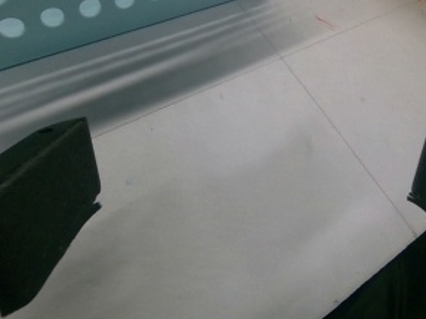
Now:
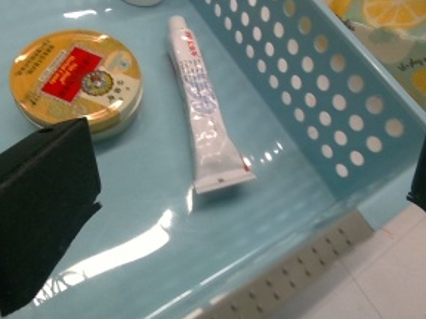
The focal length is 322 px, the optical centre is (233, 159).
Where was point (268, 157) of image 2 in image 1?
out of view
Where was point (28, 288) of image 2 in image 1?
on the gripper
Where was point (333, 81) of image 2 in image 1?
out of view
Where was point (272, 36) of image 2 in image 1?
out of view
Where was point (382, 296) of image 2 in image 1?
[315, 81]
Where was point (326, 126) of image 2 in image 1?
out of view
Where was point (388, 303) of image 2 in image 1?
[321, 88]
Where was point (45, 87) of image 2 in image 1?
out of view
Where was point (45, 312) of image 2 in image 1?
out of view
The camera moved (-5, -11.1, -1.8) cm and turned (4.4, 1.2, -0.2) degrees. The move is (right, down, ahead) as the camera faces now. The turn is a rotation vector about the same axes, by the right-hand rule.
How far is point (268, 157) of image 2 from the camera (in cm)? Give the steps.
Same point in image 1: out of view, so can't triangulate
Estimated depth ≈ 21.5 cm
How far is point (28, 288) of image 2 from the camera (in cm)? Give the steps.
Same point in image 1: it moves with the camera, so can't triangulate
Estimated depth ≈ 6.2 cm
